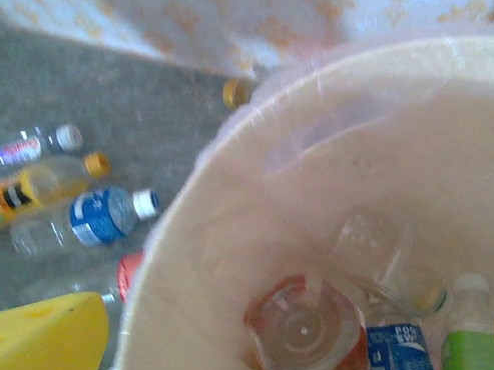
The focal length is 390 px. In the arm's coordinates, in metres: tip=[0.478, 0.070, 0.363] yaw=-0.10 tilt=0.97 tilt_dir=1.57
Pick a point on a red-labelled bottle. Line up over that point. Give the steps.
Red-labelled bottle: pixel (312, 342)
Going straight down, the gripper lands at: (338, 351)
Gap right in the picture ≈ -0.015 m
Gap up in the picture ≈ 0.005 m
Picture right, in the arm's axes = (cos(yaw), sin(yaw)) = (cos(-0.10), sin(-0.10)) = (0.995, -0.100)
Picture up, in the arm's axes = (-sin(yaw), cos(yaw)) = (0.100, 0.995)
Move = gap right × picture right + gap up × picture up = -0.015 × (0.995, -0.100) + 0.005 × (0.100, 0.995) = (-0.014, 0.006) m
Target = tip + move = (0.478, 0.070) + (-0.014, 0.006) = (0.464, 0.076) m
Distance to move = √((-0.014)² + 0.006²) = 0.015 m
Lined up before the move (within 0.02 m)? 0.015 < 0.02, so yes
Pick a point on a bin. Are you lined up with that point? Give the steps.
Bin: pixel (226, 132)
Going straight down, the gripper lands at: (338, 351)
Gap right in the picture ≈ -0.041 m
Gap up in the picture ≈ 0.083 m
Picture right, in the arm's axes = (cos(yaw), sin(yaw)) = (cos(-0.10), sin(-0.10)) = (0.995, -0.100)
Picture up, in the arm's axes = (-sin(yaw), cos(yaw)) = (0.100, 0.995)
Move = gap right × picture right + gap up × picture up = -0.041 × (0.995, -0.100) + 0.083 × (0.100, 0.995) = (-0.032, 0.087) m
Target = tip + move = (0.478, 0.070) + (-0.032, 0.087) = (0.446, 0.157) m
Distance to move = √((-0.032)² + 0.087²) = 0.093 m
Lined up (within 0.02 m)? 0.093 ≥ 0.02, so no
